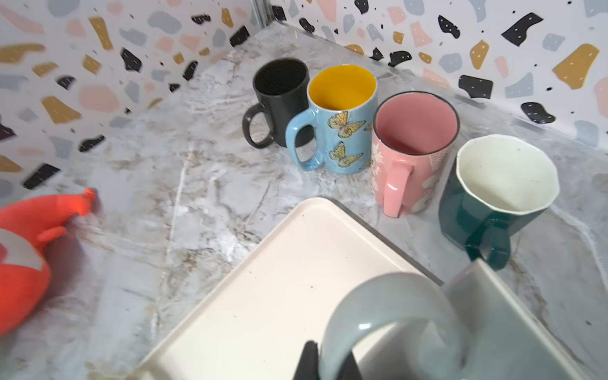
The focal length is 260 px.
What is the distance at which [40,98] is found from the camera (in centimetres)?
51.6

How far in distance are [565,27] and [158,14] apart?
683 mm

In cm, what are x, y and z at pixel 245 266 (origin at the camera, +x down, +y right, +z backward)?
(9.3, -7.2, -34.2)

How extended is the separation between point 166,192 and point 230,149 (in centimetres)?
11.8

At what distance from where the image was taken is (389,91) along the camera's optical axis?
0.475 m

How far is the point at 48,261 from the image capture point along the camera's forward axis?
0.414 metres

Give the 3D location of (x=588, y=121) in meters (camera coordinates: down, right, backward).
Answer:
(-0.092, 0.408, -0.349)

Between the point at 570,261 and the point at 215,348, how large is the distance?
414mm

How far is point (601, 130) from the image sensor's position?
343 millimetres

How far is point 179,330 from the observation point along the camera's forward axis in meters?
0.314

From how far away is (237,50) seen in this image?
63.2 cm

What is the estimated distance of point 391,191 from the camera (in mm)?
246

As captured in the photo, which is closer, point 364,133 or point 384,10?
point 364,133

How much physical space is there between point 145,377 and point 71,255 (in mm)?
224

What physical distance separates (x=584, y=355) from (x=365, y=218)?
0.253 metres

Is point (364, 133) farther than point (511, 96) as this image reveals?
No

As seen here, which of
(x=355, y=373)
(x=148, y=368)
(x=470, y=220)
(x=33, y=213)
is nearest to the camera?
(x=355, y=373)

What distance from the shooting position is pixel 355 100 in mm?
368

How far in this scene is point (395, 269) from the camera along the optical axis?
304mm

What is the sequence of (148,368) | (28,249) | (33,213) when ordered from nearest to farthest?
(148,368) < (28,249) < (33,213)

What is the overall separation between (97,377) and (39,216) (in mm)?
236

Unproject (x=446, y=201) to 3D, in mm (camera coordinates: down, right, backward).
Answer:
(12, 154, -272)
